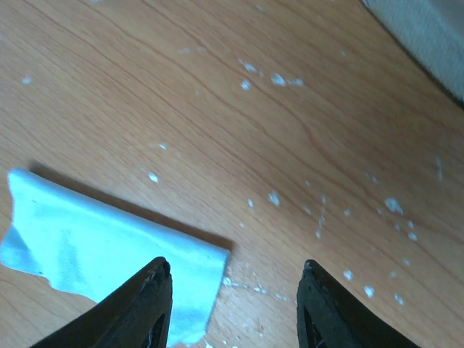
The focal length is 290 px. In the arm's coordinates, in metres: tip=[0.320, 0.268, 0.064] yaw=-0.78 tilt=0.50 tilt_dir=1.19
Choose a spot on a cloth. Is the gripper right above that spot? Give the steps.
Cloth: pixel (68, 238)
Going straight down, the gripper lands at: (258, 232)
Gap right in the picture ≈ -0.117 m
Gap up in the picture ≈ -0.009 m
Picture right, in the arm's axes = (cos(yaw), sin(yaw)) = (cos(-0.78), sin(-0.78)) = (0.711, -0.703)
Picture up, in the arm's axes = (-sin(yaw), cos(yaw)) = (0.703, 0.711)
Move = gap right × picture right + gap up × picture up = -0.117 × (0.711, -0.703) + (-0.009) × (0.703, 0.711) = (-0.090, 0.076) m
Goal = tip + move = (0.320, 0.268) + (-0.090, 0.076) = (0.230, 0.344) m
Distance to move = √((-0.090)² + 0.076²) = 0.118 m
Lined up (within 0.02 m)? 0.118 ≥ 0.02, so no
